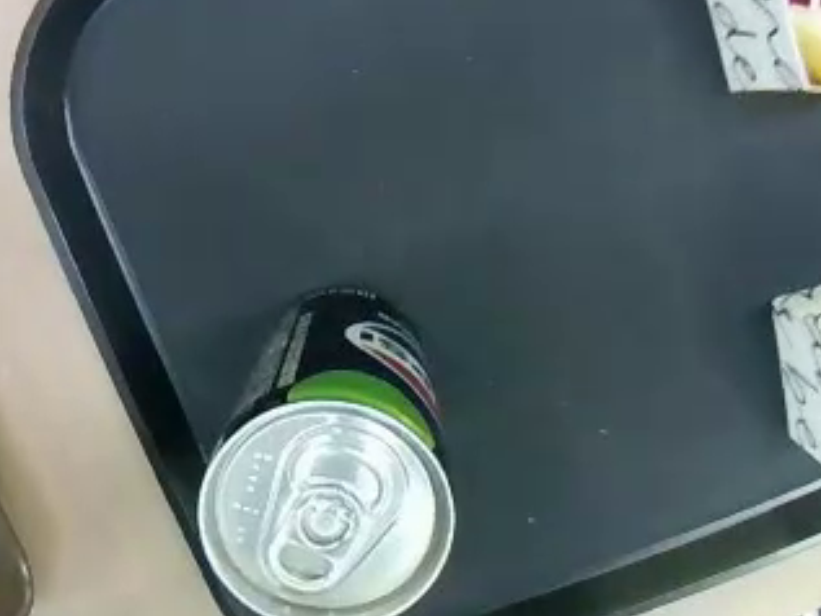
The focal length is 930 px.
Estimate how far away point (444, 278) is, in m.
0.289
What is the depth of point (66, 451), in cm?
31.2
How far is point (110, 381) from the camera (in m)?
0.303
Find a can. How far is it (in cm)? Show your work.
Pixel: (325, 490)
Endpoints: (213, 459), (441, 459)
Size in the image = 441 - 213 = 228 px
Real size: about 4.6 cm
Distance from the camera = focal length * real size / size in the image = 930 * 4.6 / 228 = 18.8 cm
